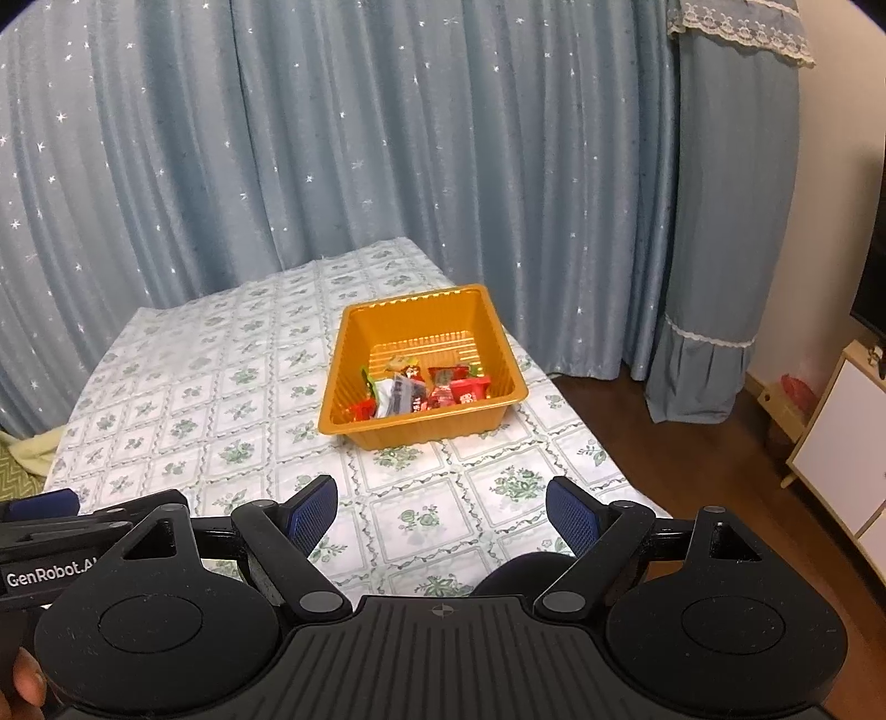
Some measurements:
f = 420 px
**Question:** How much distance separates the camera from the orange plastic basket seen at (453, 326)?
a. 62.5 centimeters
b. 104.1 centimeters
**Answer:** a

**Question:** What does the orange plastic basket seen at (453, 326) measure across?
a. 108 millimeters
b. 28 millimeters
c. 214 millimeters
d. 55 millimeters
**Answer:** c

